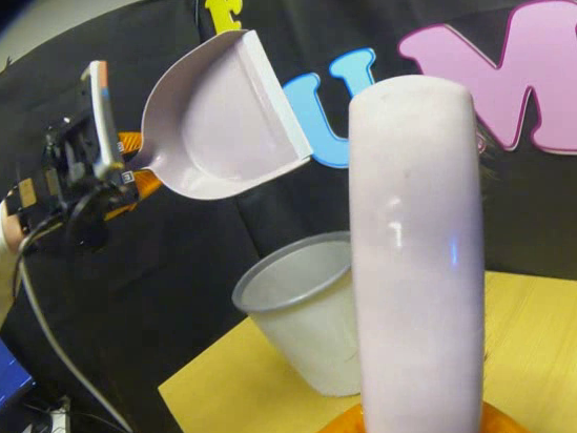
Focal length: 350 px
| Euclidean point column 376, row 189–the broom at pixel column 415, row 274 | 2.6 cm |
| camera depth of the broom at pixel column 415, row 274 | 7.4 cm |
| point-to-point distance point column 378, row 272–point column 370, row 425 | 5.3 cm |
